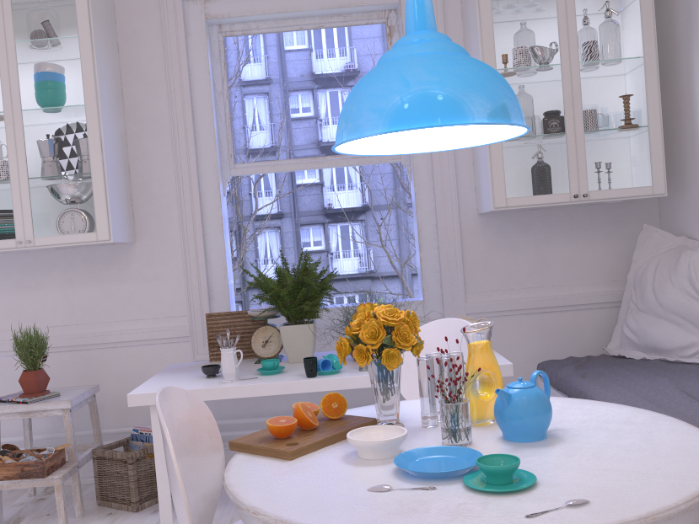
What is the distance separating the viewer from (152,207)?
12.8 ft

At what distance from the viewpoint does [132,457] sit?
3.36 meters

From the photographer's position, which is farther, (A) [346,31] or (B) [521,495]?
(A) [346,31]

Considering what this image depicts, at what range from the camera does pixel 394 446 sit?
1735 mm

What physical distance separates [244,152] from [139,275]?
0.86 metres

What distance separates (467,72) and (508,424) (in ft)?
2.94

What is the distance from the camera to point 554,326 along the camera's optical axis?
12.9 feet

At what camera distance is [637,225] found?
3.92m

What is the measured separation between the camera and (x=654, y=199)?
12.9ft

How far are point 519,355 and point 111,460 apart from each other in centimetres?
210

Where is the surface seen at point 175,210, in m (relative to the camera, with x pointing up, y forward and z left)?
(0.27, 3.91, 0.91)

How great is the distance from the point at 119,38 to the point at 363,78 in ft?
7.55

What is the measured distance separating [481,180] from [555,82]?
1.90 ft

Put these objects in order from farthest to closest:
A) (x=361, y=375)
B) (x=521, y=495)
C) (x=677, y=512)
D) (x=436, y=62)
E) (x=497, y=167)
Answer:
(x=497, y=167) > (x=361, y=375) > (x=436, y=62) > (x=521, y=495) > (x=677, y=512)

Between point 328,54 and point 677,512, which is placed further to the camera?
point 328,54

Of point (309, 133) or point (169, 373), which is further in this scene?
point (309, 133)

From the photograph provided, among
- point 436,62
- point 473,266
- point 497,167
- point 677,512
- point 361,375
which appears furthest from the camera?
point 473,266

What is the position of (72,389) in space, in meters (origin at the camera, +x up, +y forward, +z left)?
(-0.63, 3.64, 1.36)

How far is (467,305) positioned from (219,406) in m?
1.41

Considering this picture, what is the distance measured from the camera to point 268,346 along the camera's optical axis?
346 cm

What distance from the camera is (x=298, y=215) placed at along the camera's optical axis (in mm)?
7246

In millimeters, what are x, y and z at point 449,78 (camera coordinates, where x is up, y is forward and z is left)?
(470, 1926, -257)

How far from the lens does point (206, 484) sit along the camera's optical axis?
71.9 inches
